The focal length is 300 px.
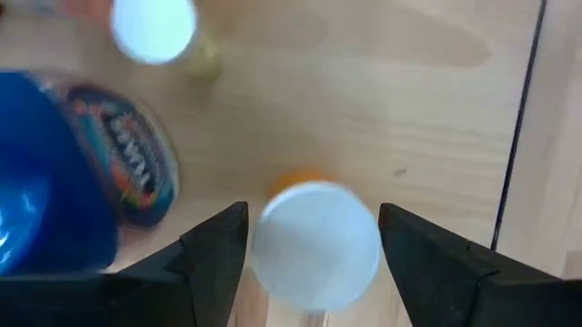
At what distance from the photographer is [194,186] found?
0.17 m

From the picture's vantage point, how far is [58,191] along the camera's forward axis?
76 millimetres

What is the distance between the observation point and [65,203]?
7.8cm

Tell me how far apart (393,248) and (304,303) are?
3.3 cm

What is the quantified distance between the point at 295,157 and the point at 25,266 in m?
0.12

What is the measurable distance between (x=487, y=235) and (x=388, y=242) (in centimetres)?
12.2

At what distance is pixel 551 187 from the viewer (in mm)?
177

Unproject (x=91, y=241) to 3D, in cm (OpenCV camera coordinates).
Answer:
(-5.9, 2.2, 8.5)

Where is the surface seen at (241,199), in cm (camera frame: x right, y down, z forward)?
(-3.0, 1.9, 17.1)

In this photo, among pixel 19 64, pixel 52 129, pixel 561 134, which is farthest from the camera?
pixel 561 134

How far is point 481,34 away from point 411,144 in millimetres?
69

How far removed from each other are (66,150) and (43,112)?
12 millimetres

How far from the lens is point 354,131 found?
0.546 feet

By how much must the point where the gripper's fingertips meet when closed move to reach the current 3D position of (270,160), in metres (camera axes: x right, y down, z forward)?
(-0.023, -0.022, 0.058)

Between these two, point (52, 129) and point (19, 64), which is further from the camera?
point (19, 64)

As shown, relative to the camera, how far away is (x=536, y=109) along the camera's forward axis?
16.8 centimetres

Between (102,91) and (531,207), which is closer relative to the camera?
(102,91)

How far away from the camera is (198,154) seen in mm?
166

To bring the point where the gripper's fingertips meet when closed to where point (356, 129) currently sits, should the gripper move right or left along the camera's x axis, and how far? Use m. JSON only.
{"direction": "right", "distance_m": 0.026}

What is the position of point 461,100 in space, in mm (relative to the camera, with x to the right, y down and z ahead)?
(95, -37, 165)

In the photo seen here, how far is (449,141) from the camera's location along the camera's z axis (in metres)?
0.17

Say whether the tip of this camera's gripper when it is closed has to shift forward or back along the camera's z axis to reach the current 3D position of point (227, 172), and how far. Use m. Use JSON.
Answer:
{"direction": "forward", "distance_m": 0.059}

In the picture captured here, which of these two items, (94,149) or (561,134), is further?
(561,134)

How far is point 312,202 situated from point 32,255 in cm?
7.1

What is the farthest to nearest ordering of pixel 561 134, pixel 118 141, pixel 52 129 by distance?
1. pixel 561 134
2. pixel 118 141
3. pixel 52 129

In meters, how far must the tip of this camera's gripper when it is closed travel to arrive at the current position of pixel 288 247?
0.03

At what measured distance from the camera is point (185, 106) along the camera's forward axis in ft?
0.53
